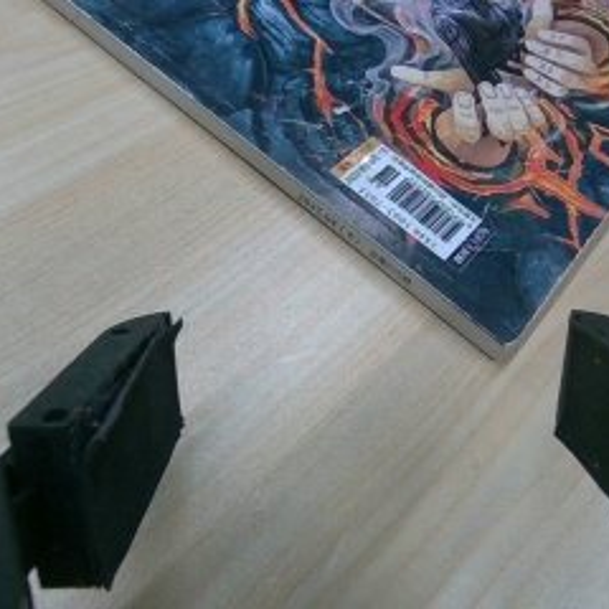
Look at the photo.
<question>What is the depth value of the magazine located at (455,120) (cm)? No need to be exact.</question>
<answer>17 centimetres</answer>
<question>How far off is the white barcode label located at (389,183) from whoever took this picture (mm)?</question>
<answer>149 millimetres</answer>
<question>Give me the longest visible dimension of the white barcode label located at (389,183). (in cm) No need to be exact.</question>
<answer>4 centimetres</answer>
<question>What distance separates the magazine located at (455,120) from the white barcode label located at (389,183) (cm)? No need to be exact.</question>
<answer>4 centimetres</answer>
